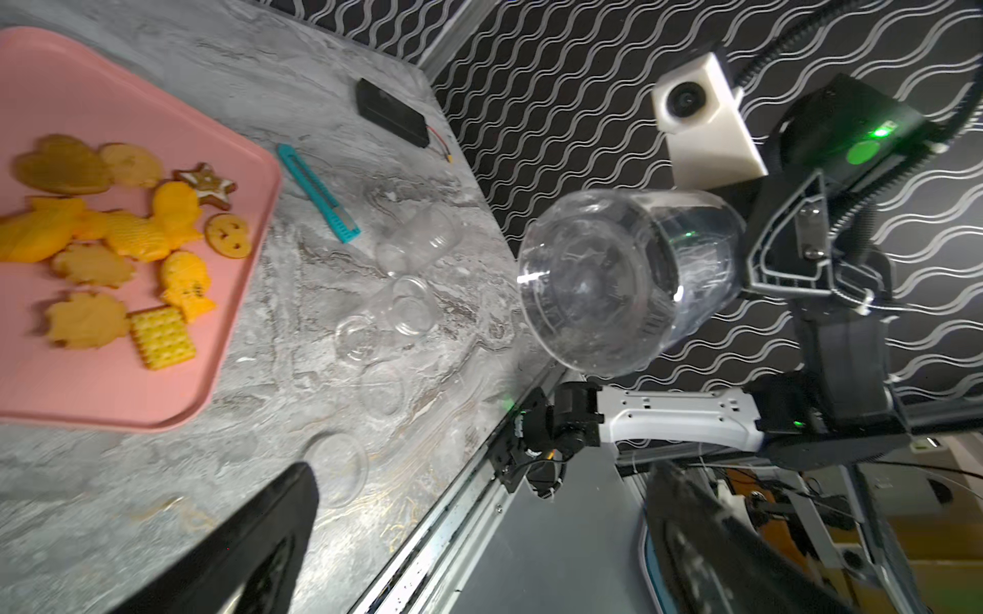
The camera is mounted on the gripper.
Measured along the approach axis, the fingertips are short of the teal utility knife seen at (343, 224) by 39 cm.
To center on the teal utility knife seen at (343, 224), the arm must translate left.
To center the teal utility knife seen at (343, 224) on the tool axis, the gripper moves 19 cm to the left and 5 cm down.
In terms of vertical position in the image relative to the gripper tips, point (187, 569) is further down.
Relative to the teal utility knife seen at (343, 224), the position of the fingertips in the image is lower.
